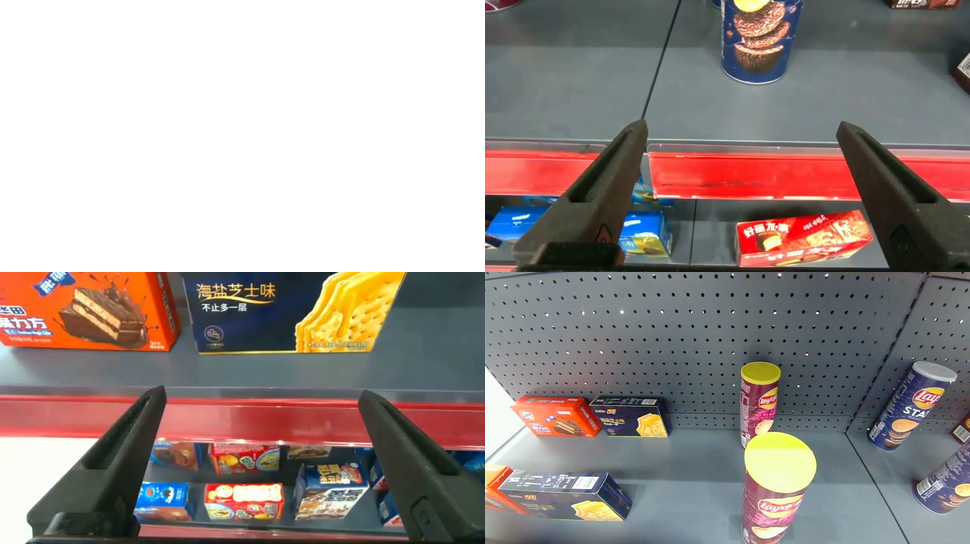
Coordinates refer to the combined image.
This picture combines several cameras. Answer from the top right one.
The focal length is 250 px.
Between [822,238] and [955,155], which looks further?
[822,238]

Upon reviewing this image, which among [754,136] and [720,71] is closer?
[754,136]

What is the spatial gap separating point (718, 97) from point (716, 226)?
41.0cm

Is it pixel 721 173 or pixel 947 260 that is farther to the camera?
pixel 721 173

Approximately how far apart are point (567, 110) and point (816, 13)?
1.010 feet

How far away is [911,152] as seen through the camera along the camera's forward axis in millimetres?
183

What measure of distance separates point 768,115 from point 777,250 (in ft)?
0.986

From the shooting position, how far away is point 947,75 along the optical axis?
0.773 ft

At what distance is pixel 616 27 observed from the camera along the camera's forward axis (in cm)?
29.7

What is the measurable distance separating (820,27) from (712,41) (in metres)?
0.132

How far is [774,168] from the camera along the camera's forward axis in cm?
19.1

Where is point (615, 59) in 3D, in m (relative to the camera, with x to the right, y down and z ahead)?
(-0.117, -0.080, 0.259)

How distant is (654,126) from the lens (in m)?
0.201

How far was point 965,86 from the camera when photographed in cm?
22.0

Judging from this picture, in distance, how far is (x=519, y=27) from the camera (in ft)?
0.986

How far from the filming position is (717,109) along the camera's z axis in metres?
0.212

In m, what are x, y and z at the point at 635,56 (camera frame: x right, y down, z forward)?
(-0.097, -0.085, 0.263)
